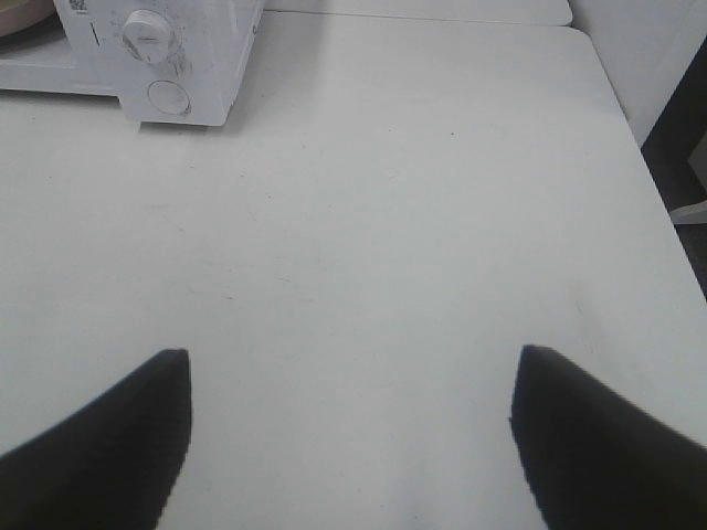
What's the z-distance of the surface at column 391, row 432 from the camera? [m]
around 0.353 meters
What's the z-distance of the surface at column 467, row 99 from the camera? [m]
around 0.588 meters
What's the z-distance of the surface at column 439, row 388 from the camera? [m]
around 0.373 meters
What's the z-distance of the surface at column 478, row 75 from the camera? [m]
around 0.618 meters
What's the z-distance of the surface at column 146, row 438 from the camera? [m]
around 0.095 meters
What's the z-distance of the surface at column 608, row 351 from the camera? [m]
around 0.398 meters
